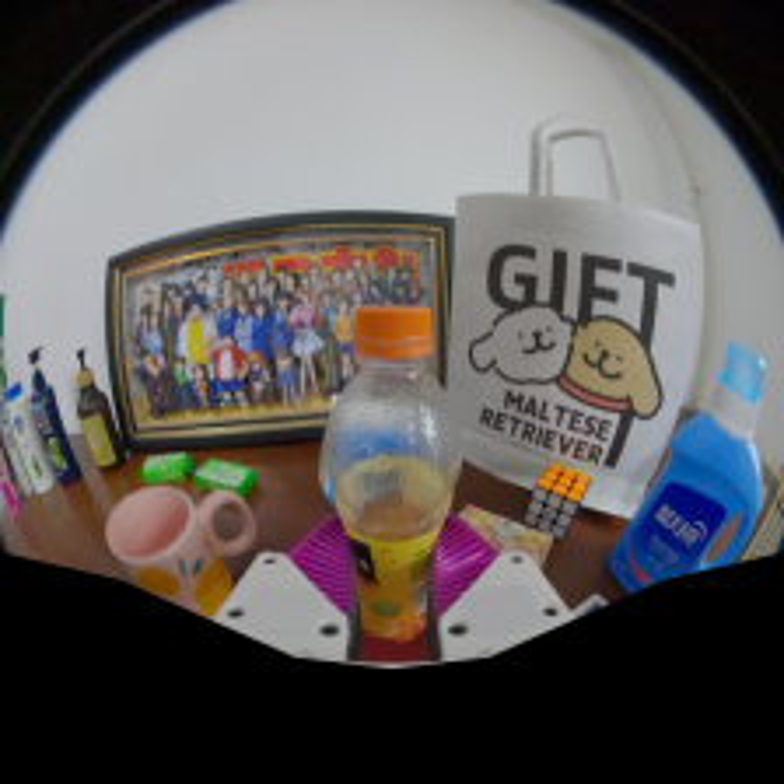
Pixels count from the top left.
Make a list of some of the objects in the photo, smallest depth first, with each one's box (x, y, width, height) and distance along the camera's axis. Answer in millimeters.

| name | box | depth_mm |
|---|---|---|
| rubik's cube | [525, 462, 67, 77] | 261 |
| white gift bag | [448, 122, 256, 396] | 269 |
| green packet | [192, 458, 64, 39] | 341 |
| green packet | [140, 452, 52, 31] | 347 |
| framed group photo | [105, 214, 350, 234] | 411 |

